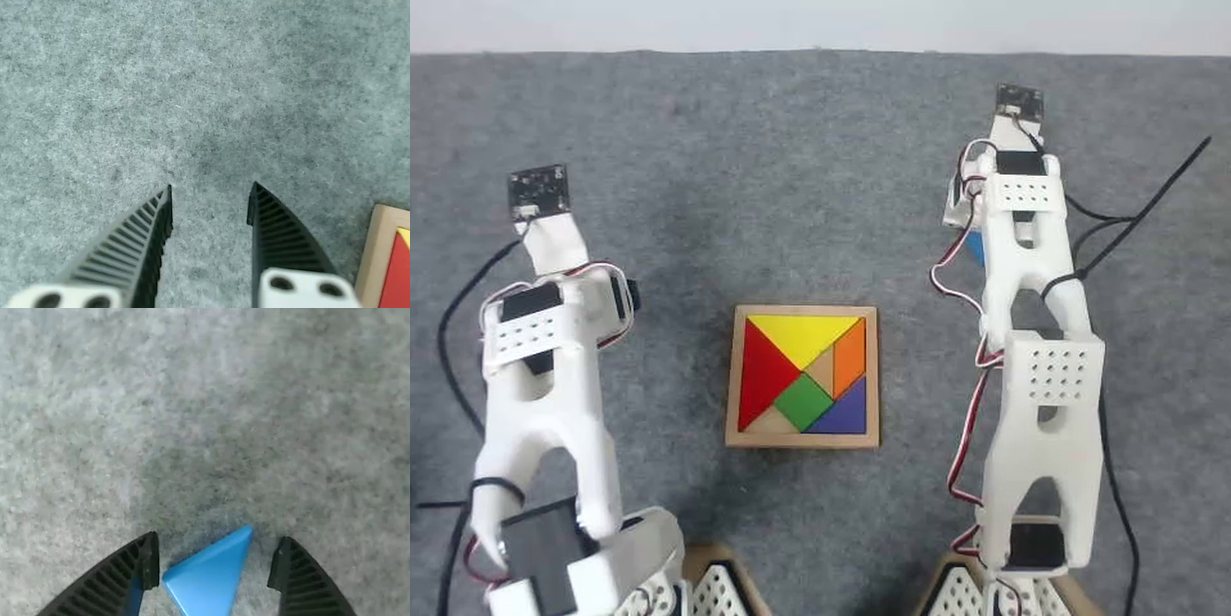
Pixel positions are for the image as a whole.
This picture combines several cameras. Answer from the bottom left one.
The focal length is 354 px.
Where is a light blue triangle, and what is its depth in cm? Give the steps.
Position in the image: (211, 587)
Edges: (163, 575), (234, 594)
Size in the image = √((234 − 163)² + (594 − 575)²) = 73 px
Real size ≈ 2.4 cm
Depth = focal length × real size ÷ size in the image = 354 × 2.4 ÷ 73 = 11.6 cm
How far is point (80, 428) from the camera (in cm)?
12.0
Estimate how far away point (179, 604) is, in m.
0.116
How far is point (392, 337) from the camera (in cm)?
10.8
